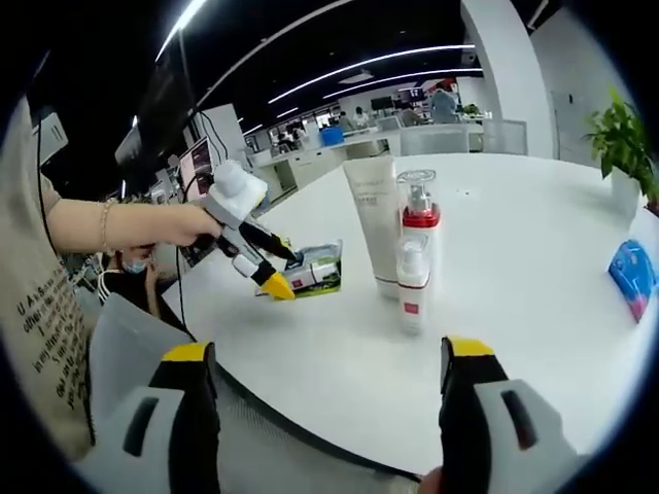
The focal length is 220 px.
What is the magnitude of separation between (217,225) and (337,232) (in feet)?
0.976

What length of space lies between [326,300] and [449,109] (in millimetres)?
4097

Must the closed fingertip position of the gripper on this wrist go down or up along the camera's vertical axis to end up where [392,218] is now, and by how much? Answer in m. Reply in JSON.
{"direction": "up", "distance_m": 0.085}

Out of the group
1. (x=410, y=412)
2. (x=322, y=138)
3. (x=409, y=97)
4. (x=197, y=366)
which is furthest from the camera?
(x=409, y=97)

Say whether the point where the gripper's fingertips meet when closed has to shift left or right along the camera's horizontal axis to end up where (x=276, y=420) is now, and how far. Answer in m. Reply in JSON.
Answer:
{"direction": "left", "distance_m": 0.069}

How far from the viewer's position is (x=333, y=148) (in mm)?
2613

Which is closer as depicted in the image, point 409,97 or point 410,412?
point 410,412

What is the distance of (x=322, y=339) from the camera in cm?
26.1

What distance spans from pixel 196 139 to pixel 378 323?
832mm

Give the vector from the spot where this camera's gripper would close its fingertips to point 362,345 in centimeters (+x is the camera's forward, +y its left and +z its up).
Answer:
(10.8, -3.1, -6.2)

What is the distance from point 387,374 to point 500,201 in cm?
48.2

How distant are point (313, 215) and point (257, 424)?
0.551m

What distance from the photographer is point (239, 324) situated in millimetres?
325

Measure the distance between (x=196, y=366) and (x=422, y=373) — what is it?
0.204 metres

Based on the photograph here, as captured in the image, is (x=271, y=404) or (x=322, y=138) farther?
(x=322, y=138)

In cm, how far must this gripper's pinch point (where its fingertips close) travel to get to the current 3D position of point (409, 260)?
8.7

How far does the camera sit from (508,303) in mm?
200

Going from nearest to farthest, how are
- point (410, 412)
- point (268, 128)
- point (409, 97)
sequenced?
point (410, 412)
point (409, 97)
point (268, 128)

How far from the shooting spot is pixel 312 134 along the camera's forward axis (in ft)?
9.242

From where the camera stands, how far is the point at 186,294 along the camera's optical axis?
461 millimetres

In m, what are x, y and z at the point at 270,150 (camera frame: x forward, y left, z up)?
(3.571, 1.039, 1.736)

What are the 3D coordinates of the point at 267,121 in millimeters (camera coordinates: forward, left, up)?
(4808, 1565, 3229)

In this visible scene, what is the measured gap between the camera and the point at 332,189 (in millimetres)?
822

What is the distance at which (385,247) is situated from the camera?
24.5 cm

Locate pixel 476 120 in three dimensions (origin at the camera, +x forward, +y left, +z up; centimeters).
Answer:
(309.0, -302.9, 256.3)

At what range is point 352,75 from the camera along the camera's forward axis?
13.175ft

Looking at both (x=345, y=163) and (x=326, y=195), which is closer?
(x=345, y=163)
